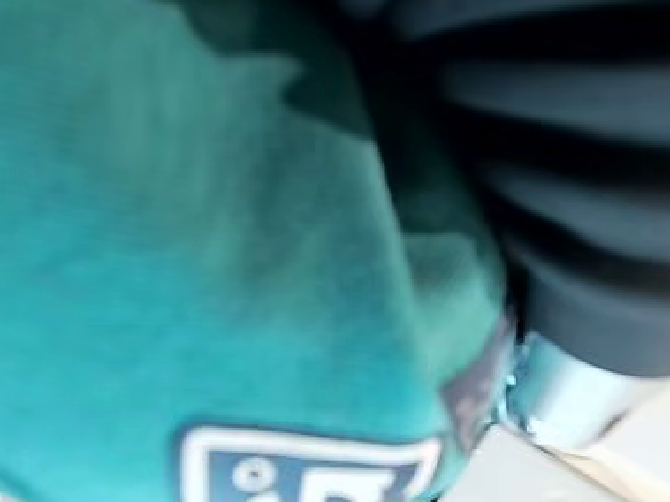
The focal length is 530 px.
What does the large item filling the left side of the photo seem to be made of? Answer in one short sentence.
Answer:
It seems to be made of fabric.
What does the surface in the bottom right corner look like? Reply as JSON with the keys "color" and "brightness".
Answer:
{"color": "off-white", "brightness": "light"}
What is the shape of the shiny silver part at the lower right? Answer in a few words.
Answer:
Roughly cylindrical
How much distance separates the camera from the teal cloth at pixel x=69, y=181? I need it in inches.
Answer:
2.2 inches
